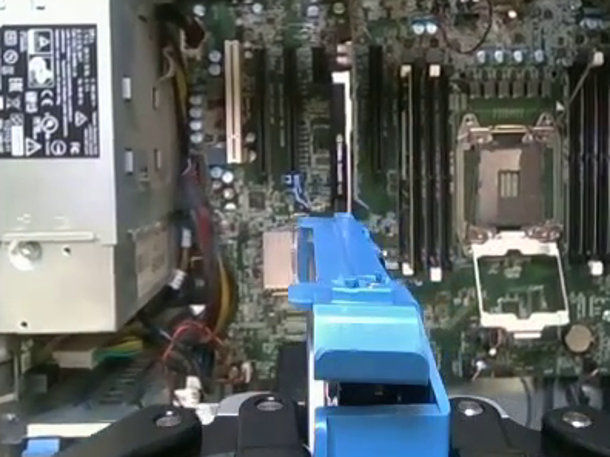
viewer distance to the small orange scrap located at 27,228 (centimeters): no small orange scrap in this image
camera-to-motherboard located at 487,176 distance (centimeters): 43.4
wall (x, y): wall not found
